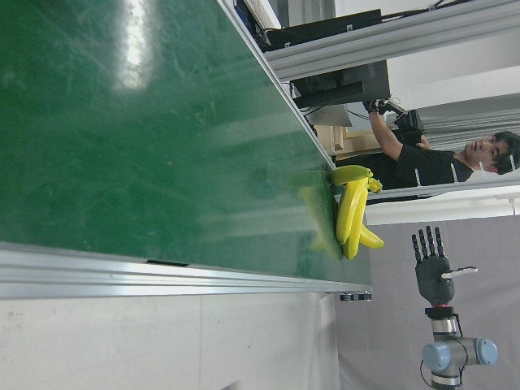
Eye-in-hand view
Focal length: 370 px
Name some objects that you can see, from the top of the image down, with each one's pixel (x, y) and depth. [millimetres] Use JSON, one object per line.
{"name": "yellow banana", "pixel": [341, 175], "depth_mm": 832}
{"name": "yellow banana", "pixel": [349, 200], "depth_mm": 828}
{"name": "yellow banana", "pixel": [357, 223], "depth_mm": 893}

